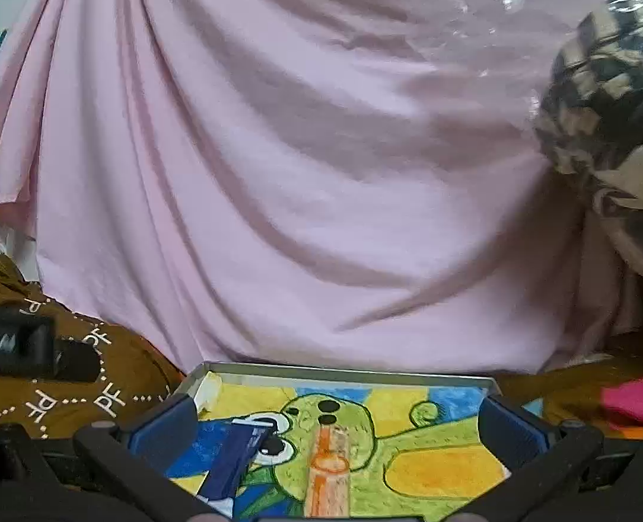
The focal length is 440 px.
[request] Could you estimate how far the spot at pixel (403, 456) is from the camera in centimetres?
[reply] Around 39.2 cm.
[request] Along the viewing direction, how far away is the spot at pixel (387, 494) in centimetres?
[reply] Around 34.3 cm.
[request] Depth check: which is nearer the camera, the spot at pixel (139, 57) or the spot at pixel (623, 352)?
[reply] The spot at pixel (623, 352).
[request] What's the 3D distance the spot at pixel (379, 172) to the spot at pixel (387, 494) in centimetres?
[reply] Around 37.6 cm.
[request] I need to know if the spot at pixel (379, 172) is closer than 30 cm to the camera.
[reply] Nope.
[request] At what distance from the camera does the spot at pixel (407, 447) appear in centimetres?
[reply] Around 40.3 cm.
